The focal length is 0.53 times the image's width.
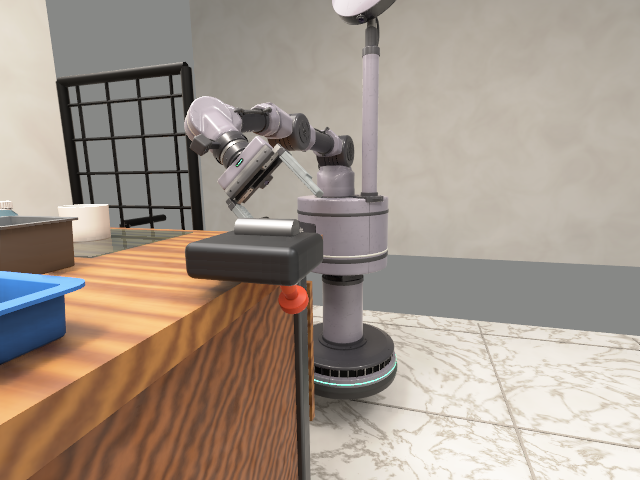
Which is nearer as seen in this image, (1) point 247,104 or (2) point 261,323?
(2) point 261,323

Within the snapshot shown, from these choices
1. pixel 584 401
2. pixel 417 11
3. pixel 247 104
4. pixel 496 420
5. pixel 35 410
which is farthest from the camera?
pixel 247 104

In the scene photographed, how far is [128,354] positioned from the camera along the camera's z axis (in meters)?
0.329

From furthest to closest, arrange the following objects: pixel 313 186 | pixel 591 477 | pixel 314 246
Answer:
pixel 591 477
pixel 313 186
pixel 314 246

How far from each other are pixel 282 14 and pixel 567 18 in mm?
2882

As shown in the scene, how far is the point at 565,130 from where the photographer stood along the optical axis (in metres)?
3.418

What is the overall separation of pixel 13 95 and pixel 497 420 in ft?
8.553

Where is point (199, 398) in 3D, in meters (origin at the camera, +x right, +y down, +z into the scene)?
(-0.181, 0.238, 0.524)

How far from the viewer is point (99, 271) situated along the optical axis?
0.608m

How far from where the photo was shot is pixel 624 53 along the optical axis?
3188 millimetres

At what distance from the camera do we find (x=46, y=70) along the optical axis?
184.8 centimetres

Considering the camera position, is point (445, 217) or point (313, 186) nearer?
point (313, 186)

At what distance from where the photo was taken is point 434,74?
11.992ft

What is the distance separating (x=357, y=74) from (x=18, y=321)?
409.7 centimetres

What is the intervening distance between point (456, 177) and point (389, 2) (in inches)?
119.48

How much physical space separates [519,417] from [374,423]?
22.03 inches

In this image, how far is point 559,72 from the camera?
10.991ft

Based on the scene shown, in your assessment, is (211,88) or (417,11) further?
(211,88)

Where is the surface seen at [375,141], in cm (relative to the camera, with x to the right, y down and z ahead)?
(18.3, -32.4, 114.7)

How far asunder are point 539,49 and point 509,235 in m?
1.828

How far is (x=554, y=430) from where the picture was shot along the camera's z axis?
126.6 centimetres

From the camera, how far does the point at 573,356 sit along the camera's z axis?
1775 mm

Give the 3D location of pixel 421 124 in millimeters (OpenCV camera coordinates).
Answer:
(1099, -1251, 3776)
